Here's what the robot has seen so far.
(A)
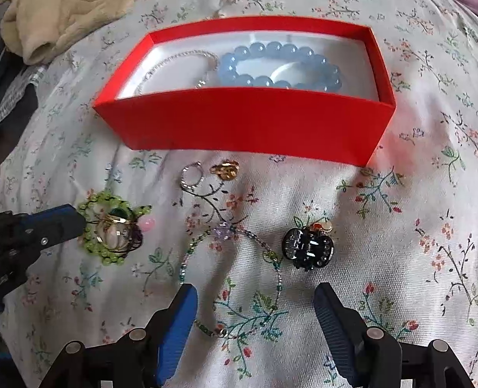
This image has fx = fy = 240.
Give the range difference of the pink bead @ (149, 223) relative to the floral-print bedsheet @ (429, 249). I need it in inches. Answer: Around 2.0 inches
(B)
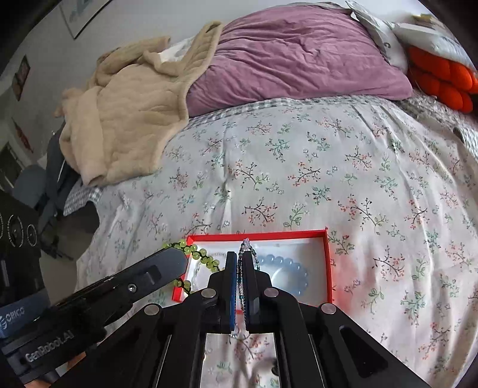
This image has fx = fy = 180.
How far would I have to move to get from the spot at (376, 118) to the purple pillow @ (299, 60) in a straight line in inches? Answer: Around 11.6 inches
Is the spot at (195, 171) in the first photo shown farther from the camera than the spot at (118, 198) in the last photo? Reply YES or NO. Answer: NO
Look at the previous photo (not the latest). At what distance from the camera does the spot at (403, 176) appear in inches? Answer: Around 4.8 inches
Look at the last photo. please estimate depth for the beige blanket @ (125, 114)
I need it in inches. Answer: Around 21.3 inches
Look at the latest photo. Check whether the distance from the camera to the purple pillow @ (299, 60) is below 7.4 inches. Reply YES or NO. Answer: NO
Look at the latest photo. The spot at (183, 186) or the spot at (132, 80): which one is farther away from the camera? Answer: The spot at (132, 80)
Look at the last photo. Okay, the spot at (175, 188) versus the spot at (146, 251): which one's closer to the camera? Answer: The spot at (146, 251)
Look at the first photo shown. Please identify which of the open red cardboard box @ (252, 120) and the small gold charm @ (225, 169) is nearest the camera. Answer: The open red cardboard box
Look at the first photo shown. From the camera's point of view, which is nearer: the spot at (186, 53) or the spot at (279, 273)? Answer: The spot at (279, 273)
